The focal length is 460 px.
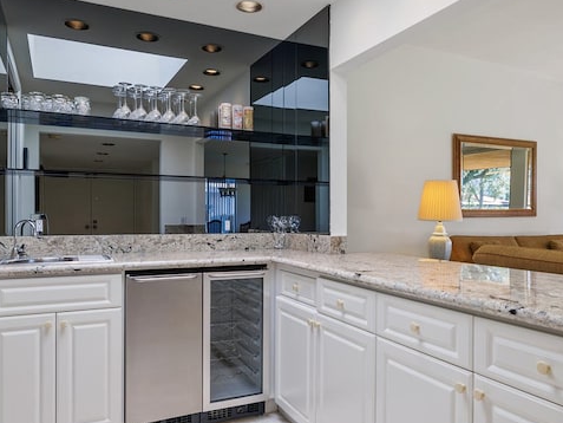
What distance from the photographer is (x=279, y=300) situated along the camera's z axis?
2614 mm

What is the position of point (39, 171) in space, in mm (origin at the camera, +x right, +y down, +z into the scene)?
(-1463, -238, 2905)

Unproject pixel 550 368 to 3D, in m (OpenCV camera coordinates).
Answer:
(0.67, 0.39, 1.10)

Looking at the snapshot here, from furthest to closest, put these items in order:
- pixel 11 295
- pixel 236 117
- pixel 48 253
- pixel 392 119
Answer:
pixel 392 119 > pixel 236 117 > pixel 48 253 > pixel 11 295

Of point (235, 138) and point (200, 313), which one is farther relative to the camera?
point (235, 138)

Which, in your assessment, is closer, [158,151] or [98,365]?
[98,365]

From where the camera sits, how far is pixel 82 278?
229 cm

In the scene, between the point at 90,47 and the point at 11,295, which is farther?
the point at 90,47

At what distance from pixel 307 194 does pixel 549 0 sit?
7.15 ft

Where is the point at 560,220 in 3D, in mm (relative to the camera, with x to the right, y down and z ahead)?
(3162, 100, 5046)

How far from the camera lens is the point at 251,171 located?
3469 mm

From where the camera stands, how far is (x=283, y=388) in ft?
8.31

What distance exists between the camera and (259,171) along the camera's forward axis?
11.4ft

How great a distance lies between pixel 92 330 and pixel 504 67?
454 centimetres

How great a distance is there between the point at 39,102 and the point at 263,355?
1.98 meters

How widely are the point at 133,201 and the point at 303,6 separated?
5.46 feet

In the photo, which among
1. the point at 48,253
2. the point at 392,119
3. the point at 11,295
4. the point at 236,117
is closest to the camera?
the point at 11,295

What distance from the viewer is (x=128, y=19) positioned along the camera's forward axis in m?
3.12

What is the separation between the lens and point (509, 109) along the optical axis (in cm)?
474

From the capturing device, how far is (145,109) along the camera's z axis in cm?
313

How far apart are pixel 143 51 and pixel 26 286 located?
1835 millimetres

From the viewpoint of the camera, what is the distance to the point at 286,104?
339cm

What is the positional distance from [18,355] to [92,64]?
6.16 feet
